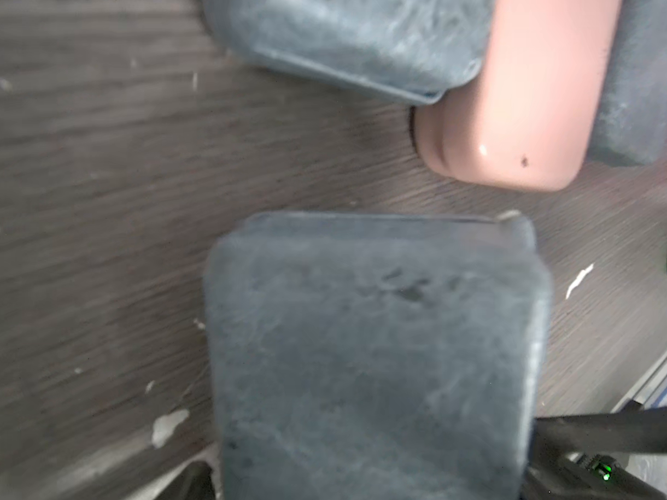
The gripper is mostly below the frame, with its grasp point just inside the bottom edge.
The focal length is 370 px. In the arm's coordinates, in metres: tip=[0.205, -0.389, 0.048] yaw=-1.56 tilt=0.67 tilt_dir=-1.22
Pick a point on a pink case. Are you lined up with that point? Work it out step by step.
Pink case: at (506, 131)
Spot straight below the gripper: (346, 482)
Offset right in the image ~ 0.057 m
Offset up in the image ~ 0.083 m
Image right, in the arm's axes = (cos(yaw), sin(yaw)) = (cos(-1.56), sin(-1.56)) = (0.011, -1.000)
Image up, in the arm's axes = (-sin(yaw), cos(yaw)) = (1.000, 0.011)
Move = offset right * image right + offset up * image up = 0.057 * (0.011, -1.000) + 0.083 * (1.000, 0.011) = (0.084, -0.056) m
Goal = tip + move = (0.205, -0.389) + (0.084, -0.056) = (0.289, -0.445) m
Distance to move = sqrt(0.084**2 + (-0.056)**2) = 0.101 m
Lined up (within 0.02 m)? 0.101 >= 0.02, so no
